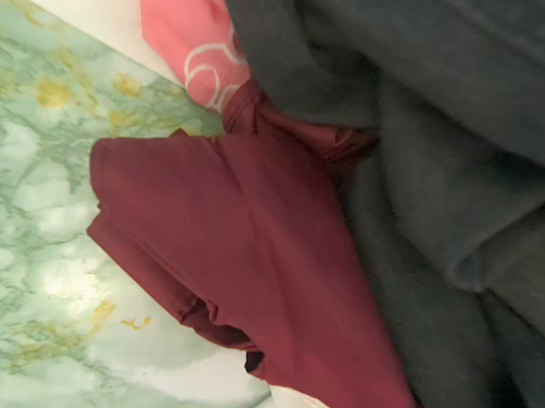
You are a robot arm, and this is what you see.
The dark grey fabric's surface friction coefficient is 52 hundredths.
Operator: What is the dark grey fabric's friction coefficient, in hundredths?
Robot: The dark grey fabric's friction coefficient is 52 hundredths.
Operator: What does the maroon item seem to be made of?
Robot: It seems to be made of thin woven fabric.
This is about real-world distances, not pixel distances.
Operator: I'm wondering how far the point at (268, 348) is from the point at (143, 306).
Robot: 7.8cm
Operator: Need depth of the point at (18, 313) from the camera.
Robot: 17.0cm
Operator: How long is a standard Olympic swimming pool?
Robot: 50 metres
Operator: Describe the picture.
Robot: Crumpled maroon, dark grey and pink fabric items lie on a green and white marbled surface with yellowish patches.
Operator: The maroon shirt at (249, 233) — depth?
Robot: 14.0cm
